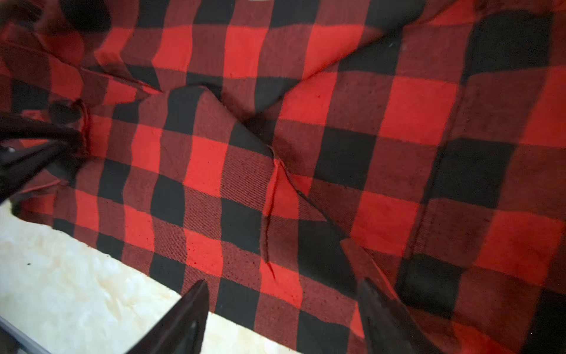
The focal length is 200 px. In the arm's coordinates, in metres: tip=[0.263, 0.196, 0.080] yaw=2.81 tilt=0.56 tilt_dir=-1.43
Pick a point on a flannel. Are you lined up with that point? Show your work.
Flannel: pixel (319, 144)
Where the gripper would land: (295, 259)
Gap right in the picture ≈ 0.014 m
Gap up in the picture ≈ 0.077 m
Picture right, in the arm's axes = (cos(yaw), sin(yaw)) = (cos(2.81), sin(2.81)) = (-0.946, 0.326)
Picture up, in the arm's axes = (-sin(yaw), cos(yaw)) = (-0.326, -0.946)
Move = gap right × picture right + gap up × picture up = 0.014 × (-0.946, 0.326) + 0.077 × (-0.326, -0.946) = (-0.038, -0.068) m
Goal = tip + move = (0.263, 0.196) + (-0.038, -0.068) = (0.225, 0.128) m
Length of the move = √((-0.038)² + (-0.068)²) = 0.078 m
Lined up (within 0.02 m)? 0.078 ≥ 0.02, so no
